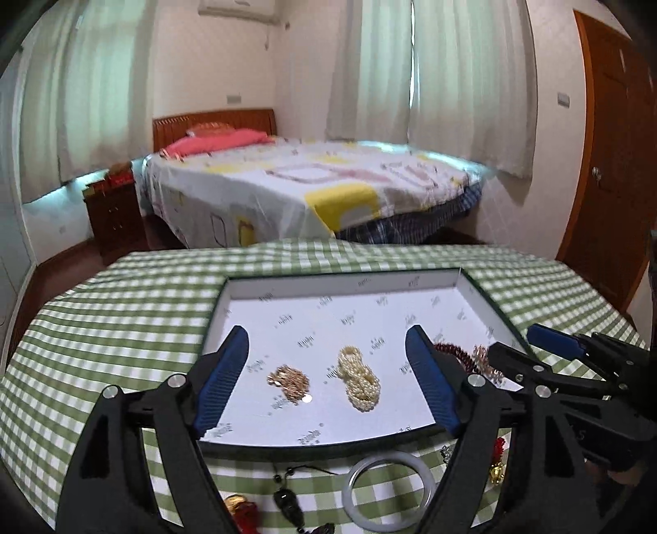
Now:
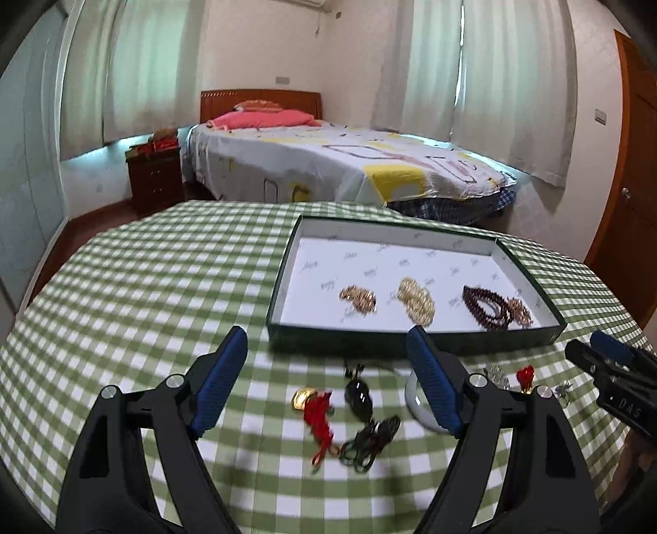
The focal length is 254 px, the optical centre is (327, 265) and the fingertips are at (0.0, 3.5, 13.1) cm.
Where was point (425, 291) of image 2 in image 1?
[366, 369]
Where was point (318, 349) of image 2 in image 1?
[245, 454]
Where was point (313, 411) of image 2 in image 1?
[241, 521]
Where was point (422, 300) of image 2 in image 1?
[362, 383]
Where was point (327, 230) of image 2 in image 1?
[258, 290]
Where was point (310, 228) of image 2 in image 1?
[238, 290]
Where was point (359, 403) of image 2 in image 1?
[287, 513]
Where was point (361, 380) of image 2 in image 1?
[289, 490]
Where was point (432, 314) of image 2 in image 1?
[375, 398]
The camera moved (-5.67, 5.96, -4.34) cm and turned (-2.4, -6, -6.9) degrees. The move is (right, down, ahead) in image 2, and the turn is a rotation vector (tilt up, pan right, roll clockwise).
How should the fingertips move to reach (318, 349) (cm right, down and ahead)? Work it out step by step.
Same point in image 1: (245, 454)
Lens distortion: too large to triangulate
Depth by eye ≈ 19.5 cm
Right of the camera ≈ -0.8 cm
Down from the camera ≈ 6.8 cm
Offset = (right, down, depth) − fingertips = (-0.8, 6.8, 19.5) − (0.0, 3.5, 13.1) = (-0.8, 3.3, 6.4) cm
Between the fingers? no
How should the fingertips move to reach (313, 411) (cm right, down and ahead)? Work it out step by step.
Same point in image 1: (241, 521)
Lens distortion: too large to triangulate
Depth by eye ≈ 15.0 cm
Right of the camera ≈ -1.0 cm
Down from the camera ≈ 9.8 cm
Offset = (right, down, depth) − fingertips = (-1.0, 9.8, 15.0) − (0.0, 3.5, 13.1) = (-1.0, 6.3, 1.9) cm
Between the fingers? no
